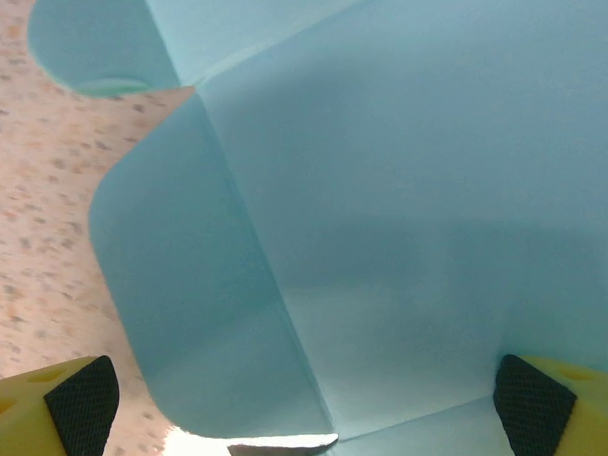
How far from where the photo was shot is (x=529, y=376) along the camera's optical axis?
8.1 centimetres

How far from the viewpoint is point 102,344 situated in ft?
0.375

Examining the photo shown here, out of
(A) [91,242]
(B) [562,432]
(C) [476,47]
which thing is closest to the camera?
(B) [562,432]

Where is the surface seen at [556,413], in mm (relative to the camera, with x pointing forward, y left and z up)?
(73, -47, -35)

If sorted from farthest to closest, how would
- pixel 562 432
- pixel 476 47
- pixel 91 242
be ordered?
pixel 91 242 > pixel 476 47 > pixel 562 432

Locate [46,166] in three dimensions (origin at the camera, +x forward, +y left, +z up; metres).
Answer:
(0.116, 0.077, 0.018)

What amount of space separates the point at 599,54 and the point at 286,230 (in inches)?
3.27

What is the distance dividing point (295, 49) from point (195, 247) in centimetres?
5.9

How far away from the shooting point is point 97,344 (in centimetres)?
11.5

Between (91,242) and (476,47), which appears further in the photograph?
(91,242)

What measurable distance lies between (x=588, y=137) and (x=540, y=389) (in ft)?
0.188

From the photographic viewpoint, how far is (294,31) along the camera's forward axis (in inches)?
3.97

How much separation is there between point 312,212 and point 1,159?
98 millimetres

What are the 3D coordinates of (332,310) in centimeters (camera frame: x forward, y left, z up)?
(10.2, -0.7, -2.1)

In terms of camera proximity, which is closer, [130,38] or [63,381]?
[63,381]

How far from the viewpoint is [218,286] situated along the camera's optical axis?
10.7 cm

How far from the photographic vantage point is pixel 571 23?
8.9 centimetres

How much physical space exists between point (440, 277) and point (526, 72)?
52mm

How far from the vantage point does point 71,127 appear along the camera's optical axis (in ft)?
0.373

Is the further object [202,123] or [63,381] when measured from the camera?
[202,123]

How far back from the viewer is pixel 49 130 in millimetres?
115

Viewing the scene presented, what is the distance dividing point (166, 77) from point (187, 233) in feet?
0.143

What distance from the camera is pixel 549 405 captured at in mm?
74
